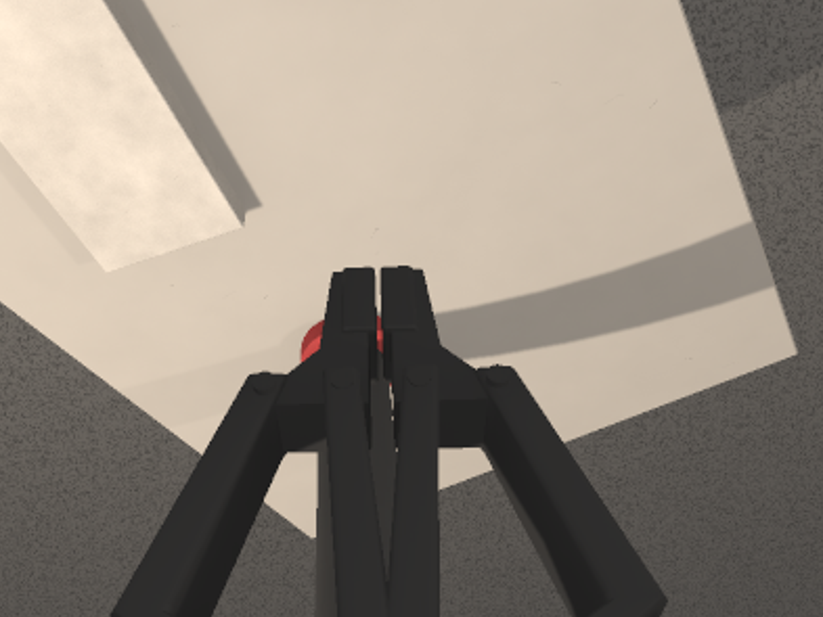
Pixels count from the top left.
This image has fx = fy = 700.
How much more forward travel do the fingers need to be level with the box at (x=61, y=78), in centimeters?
26.6cm ahead.

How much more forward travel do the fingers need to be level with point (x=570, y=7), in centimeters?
30.1cm ahead.

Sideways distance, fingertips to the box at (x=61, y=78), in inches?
7.3in left.

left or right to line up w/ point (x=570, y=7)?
It's right for point (x=570, y=7).

